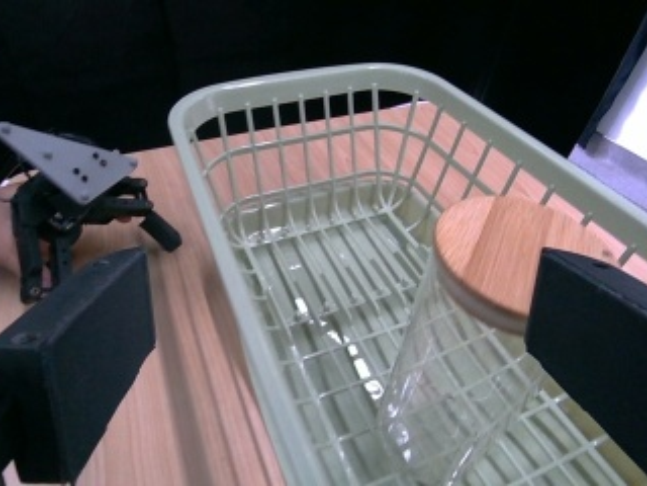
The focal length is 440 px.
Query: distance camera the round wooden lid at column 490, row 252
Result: 16.7 centimetres
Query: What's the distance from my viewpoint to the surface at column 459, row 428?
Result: 19.4 centimetres
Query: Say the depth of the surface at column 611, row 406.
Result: 7.7 centimetres
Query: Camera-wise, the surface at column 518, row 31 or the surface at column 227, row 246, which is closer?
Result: the surface at column 227, row 246
